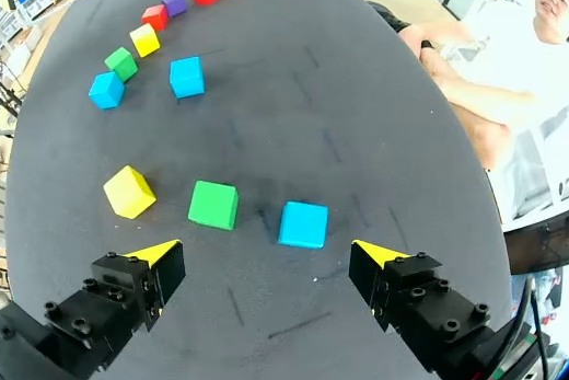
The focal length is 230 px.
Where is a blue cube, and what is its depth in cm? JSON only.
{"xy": [302, 225], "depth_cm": 15.8}
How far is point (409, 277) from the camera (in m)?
0.06
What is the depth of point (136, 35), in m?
0.23
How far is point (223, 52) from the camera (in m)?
0.26
